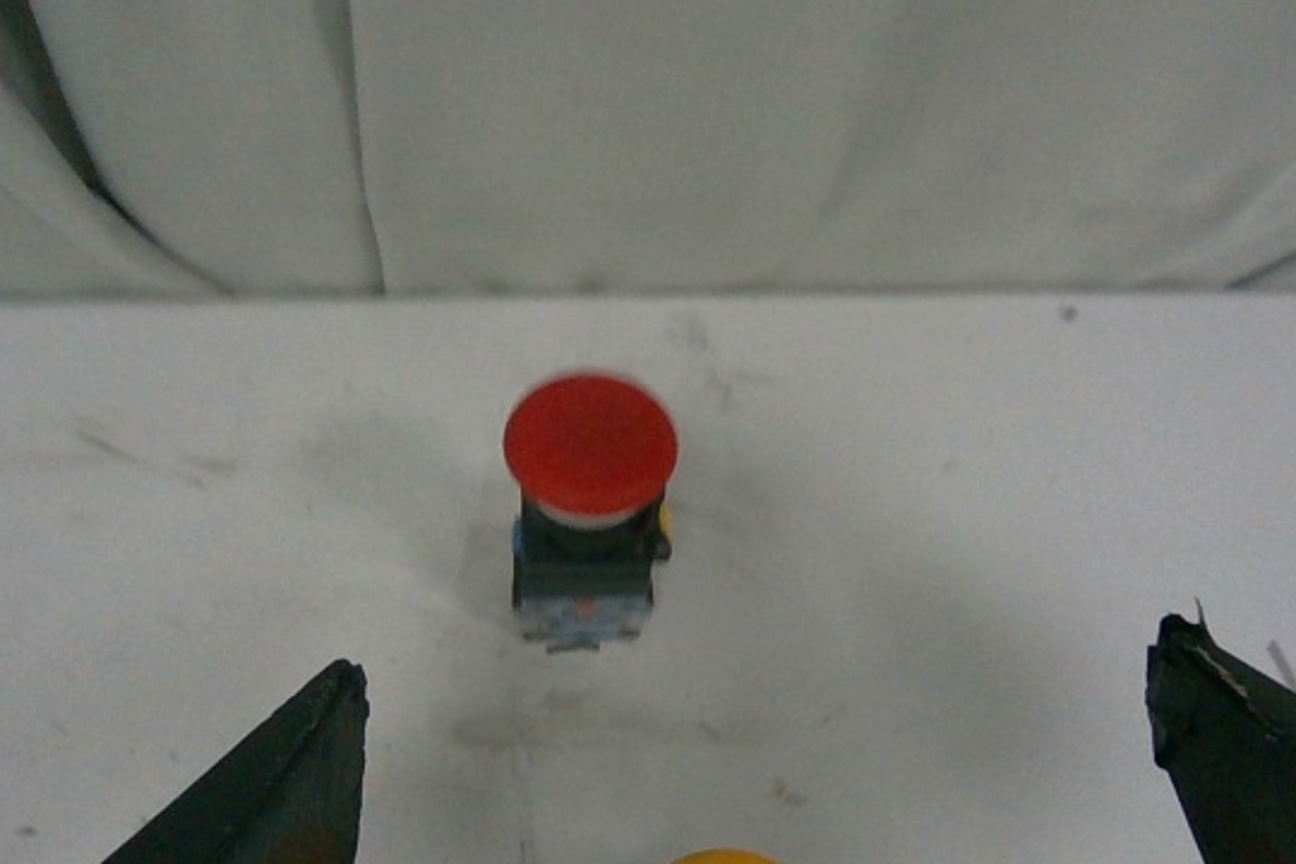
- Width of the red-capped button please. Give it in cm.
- 3.7 centimeters
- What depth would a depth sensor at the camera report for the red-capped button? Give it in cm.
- 20.7 centimeters
